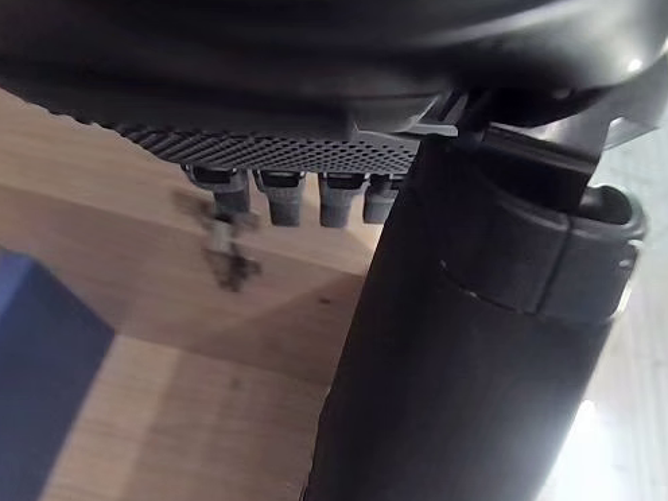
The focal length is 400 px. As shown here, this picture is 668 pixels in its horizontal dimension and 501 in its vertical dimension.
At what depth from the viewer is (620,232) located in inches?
1.72

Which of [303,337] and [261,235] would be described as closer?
[261,235]

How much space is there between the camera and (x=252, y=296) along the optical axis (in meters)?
0.344

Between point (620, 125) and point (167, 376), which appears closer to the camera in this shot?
point (620, 125)

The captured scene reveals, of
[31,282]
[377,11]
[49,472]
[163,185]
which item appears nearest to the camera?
[377,11]

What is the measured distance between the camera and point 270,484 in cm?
44.5

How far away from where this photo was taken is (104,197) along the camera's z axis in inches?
11.13

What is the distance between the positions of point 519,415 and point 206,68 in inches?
2.18

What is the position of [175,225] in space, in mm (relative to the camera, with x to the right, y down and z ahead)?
(-110, -16, 285)

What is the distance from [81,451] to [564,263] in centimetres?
56.9

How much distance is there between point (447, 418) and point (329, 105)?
0.140 feet

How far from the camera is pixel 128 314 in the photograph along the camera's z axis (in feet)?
1.464

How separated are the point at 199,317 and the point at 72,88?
37.7cm

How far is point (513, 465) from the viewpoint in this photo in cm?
5.2

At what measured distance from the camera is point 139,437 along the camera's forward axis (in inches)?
18.32

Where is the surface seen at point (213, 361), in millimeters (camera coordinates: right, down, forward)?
(-155, 143, 509)

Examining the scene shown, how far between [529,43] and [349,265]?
23.3 cm

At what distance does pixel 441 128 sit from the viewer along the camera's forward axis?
0.204 ft

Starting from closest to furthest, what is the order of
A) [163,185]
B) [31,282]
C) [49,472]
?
[163,185] < [31,282] < [49,472]

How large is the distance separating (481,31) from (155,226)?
0.287 meters

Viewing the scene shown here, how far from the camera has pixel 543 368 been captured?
0.047m

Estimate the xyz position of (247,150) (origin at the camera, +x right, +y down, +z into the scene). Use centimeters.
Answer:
(-1.9, -2.2, 9.1)

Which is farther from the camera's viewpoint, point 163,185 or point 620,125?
point 163,185
